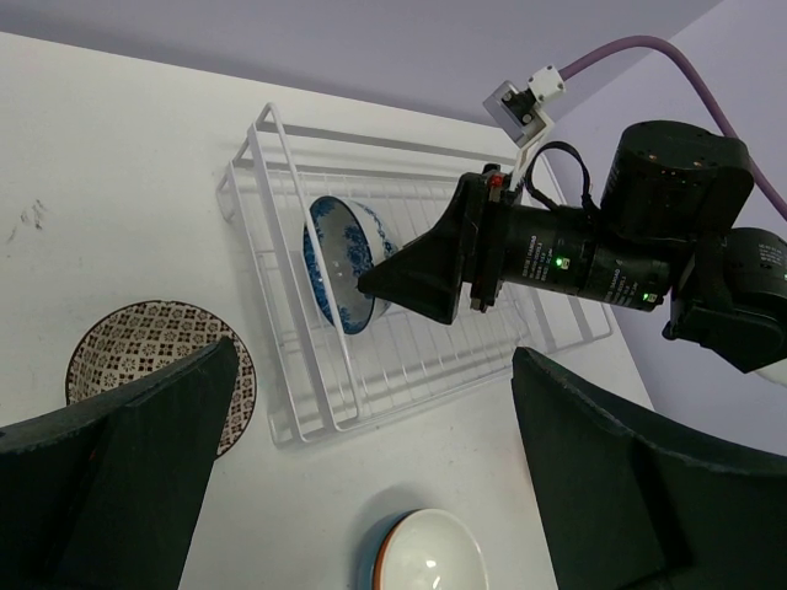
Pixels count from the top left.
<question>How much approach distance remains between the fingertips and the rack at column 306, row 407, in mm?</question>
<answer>126 mm</answer>
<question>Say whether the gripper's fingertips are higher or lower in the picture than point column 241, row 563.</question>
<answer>higher</answer>
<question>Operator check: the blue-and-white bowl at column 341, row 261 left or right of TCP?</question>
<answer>left</answer>
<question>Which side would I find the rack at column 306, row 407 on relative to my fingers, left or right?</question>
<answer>left</answer>
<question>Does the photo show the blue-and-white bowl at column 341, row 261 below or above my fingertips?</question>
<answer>above</answer>
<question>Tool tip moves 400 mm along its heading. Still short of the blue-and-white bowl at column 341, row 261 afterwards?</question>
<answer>no</answer>
